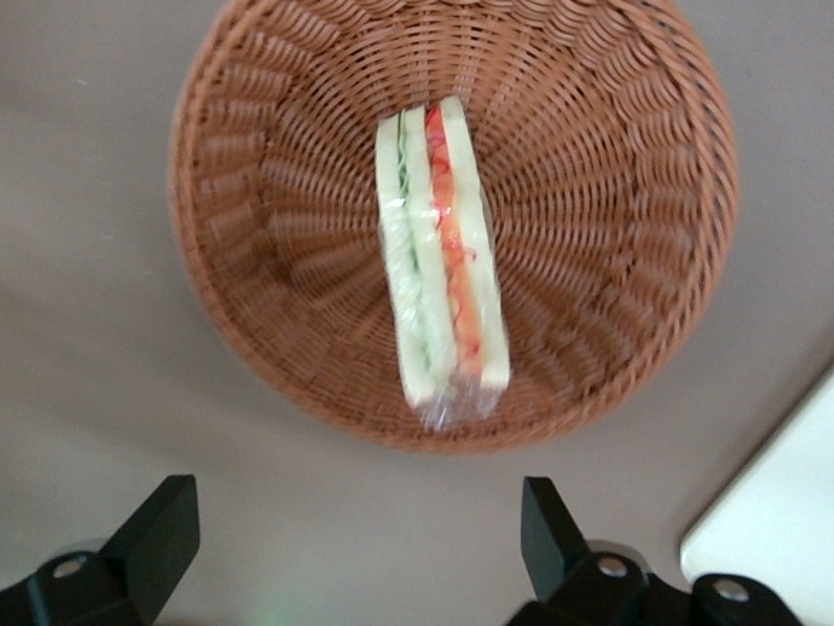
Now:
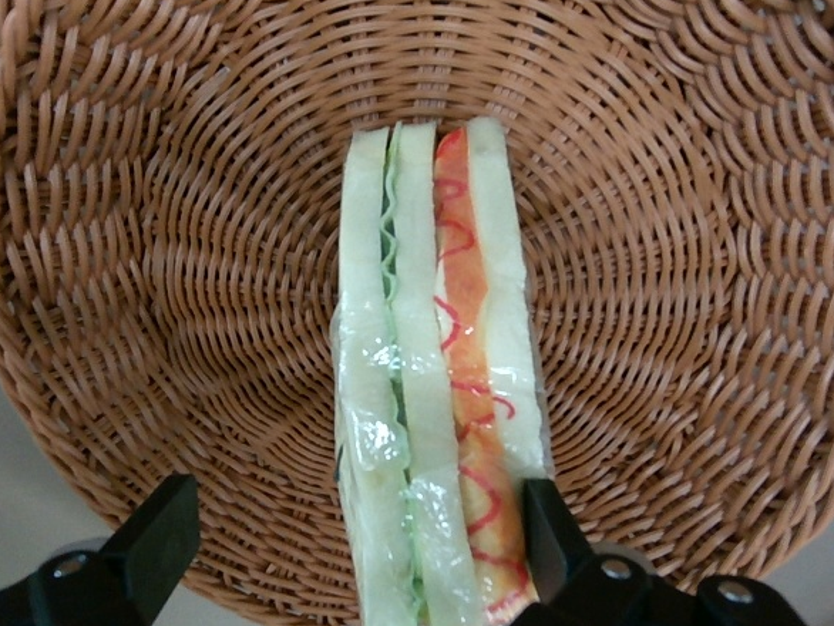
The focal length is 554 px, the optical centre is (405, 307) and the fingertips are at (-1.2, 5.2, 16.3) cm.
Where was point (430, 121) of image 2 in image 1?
[421, 105]
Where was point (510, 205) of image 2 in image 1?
[467, 143]
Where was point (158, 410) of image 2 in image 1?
[291, 322]
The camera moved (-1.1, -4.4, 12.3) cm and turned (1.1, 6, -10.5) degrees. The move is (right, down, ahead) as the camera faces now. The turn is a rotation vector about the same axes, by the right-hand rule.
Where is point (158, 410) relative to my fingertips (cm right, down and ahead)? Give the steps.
Match in image 1: (291, 322)
Lens distortion: small
Corrected for the turn = (291, 322) rotated by (-1.1, -6, 10.5) degrees = (227, 306)
Shift in y = 306 - 410 = -104 px
Pixels from centre = 306 - 307 = -1 px
Depth = (focal length × move down - pixels from centre × move ahead) / shift = (554 × (-4.4) - (-1) × 12.3) / (-104) = (-2437.6 - (-12.3)) / (-104) = -2425.3 / (-104) = 23.3 cm
Right of the camera = (x - centre x) × depth / focal length = (158 - 405) × 23.3 / 554 = -10.4 cm
Down from the camera = (y - centre y) × depth / focal length = (410 - 307) × 23.3 / 554 = 4.3 cm
From the fingertips = (right, down, depth) - fingertips = (-10.4, 4.3, 23.3) - (-1.2, 5.2, 16.3) = (-9.2, -0.9, 7.0) cm
Is that point where the fingertips would close? no
